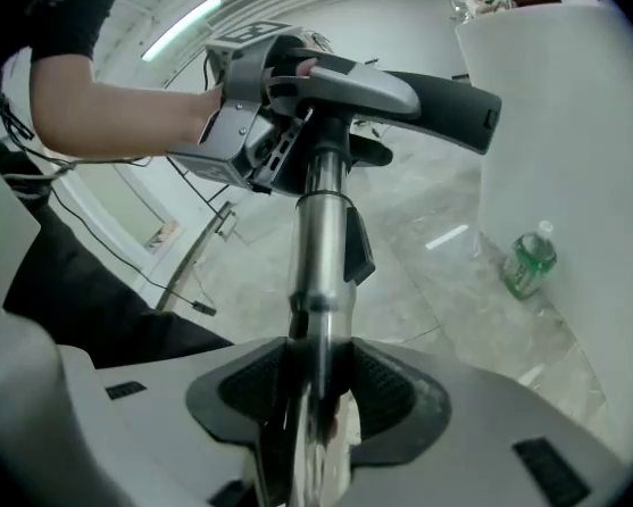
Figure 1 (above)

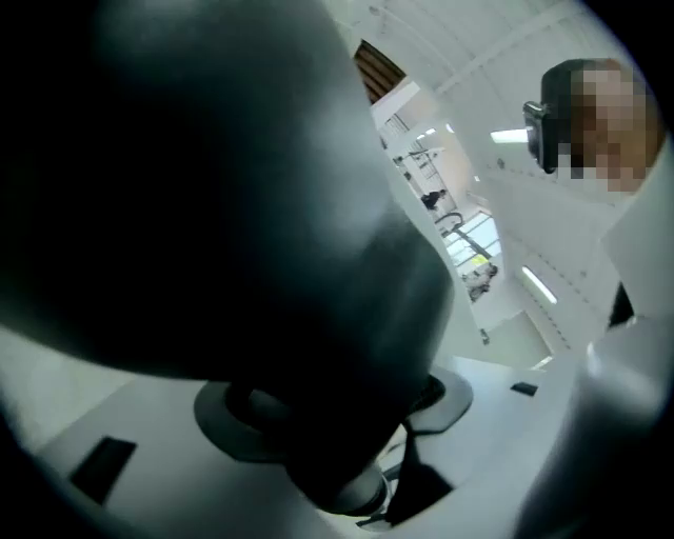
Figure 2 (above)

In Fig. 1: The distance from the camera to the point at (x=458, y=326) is 34 cm.
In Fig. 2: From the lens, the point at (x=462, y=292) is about 45 cm away.
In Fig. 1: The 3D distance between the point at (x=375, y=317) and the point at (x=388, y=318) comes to 4 cm.
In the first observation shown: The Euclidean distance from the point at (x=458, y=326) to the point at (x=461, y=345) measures 5 cm.
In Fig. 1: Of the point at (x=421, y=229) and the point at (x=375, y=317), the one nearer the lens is the point at (x=375, y=317).
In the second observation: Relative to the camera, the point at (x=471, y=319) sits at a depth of 52 cm.
